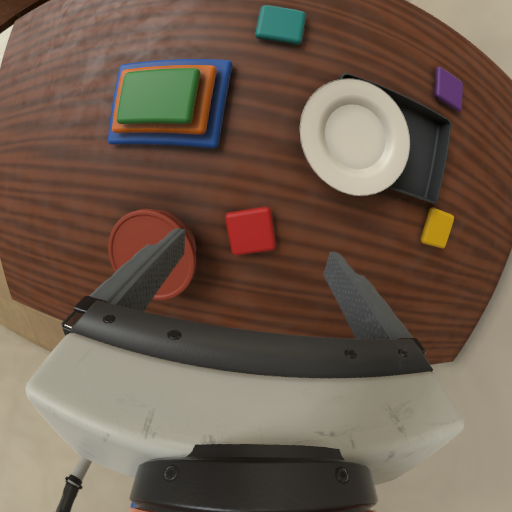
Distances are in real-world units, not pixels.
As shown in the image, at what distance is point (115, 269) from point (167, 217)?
0.113m

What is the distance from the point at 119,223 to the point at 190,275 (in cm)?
11.3

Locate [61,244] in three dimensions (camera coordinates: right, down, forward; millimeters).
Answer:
(-347, -21, 326)

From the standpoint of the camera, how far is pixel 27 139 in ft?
0.814

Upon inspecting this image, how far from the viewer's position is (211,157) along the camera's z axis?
28.0cm

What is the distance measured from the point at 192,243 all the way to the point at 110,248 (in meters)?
0.116

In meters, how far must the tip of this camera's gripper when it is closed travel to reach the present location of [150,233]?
0.145

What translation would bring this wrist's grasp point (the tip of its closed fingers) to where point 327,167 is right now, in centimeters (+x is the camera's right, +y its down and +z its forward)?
(7.8, -9.5, 3.5)

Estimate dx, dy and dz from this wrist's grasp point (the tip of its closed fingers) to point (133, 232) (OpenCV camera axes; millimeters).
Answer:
(-153, -26, 60)

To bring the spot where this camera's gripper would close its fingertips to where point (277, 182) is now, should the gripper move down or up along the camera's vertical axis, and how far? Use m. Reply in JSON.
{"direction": "up", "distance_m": 0.091}

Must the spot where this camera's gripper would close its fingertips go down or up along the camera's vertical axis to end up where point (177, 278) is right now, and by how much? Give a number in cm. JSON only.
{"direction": "down", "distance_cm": 3.2}

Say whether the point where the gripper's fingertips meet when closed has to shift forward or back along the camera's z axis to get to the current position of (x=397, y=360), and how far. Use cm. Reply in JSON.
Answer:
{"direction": "back", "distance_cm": 13.9}

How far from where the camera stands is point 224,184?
294 millimetres

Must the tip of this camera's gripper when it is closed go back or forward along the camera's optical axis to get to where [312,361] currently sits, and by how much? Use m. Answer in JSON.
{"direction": "back", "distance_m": 0.141}

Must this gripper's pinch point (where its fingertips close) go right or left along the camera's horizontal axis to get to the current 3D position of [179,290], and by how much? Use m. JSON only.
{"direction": "left", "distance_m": 0.100}

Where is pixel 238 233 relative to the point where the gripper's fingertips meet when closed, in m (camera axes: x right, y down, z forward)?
(-0.023, -0.026, 0.097)

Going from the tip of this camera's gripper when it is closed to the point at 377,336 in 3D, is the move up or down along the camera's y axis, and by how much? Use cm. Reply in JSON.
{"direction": "down", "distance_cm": 4.6}

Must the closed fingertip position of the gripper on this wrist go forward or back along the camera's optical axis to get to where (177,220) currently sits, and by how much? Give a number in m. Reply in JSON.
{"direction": "forward", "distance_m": 0.080}

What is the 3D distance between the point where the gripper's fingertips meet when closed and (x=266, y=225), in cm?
10.1

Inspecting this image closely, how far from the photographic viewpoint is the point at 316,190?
296 millimetres
